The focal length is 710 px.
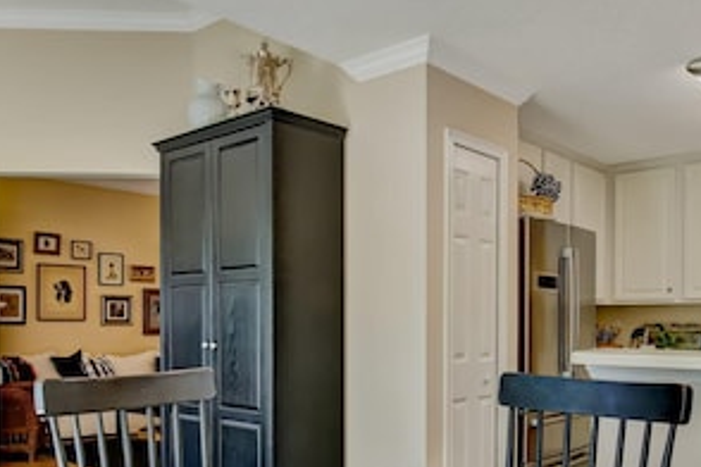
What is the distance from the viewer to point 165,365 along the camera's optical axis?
3472mm

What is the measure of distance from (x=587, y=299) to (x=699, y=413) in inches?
81.1

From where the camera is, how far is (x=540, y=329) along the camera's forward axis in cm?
361

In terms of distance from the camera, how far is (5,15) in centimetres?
421

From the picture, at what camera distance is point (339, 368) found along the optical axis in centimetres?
317

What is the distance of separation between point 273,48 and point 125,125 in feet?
3.40

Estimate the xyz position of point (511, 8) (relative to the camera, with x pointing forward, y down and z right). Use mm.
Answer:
(2673, -797, 585)

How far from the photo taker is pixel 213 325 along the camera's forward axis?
10.4ft

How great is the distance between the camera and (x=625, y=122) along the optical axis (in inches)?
163

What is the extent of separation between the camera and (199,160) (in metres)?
3.39

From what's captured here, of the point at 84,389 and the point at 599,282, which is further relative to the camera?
the point at 599,282

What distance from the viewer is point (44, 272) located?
6.69 meters

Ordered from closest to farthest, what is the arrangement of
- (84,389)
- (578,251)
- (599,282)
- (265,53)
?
(84,389) < (265,53) < (578,251) < (599,282)

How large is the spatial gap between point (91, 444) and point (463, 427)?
3.51 metres

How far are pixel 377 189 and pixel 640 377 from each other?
1.41 metres

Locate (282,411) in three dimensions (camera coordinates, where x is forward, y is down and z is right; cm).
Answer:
(287, 74, -28)

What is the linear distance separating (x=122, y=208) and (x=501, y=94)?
5004mm

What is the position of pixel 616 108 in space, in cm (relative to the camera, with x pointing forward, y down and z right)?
(389, -65, 144)

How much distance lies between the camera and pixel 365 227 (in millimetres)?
3217

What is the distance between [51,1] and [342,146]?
6.30 ft

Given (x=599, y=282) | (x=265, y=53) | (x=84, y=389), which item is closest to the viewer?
(x=84, y=389)

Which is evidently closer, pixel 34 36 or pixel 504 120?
pixel 504 120
